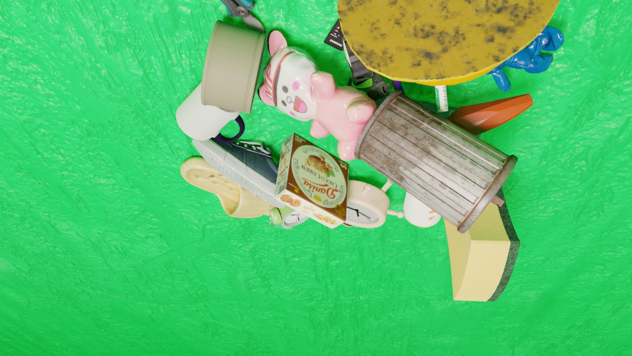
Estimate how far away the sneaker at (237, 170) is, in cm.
90.2
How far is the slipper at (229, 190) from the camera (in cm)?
99.7
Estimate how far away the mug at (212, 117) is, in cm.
79.7
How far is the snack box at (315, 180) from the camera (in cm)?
87.9
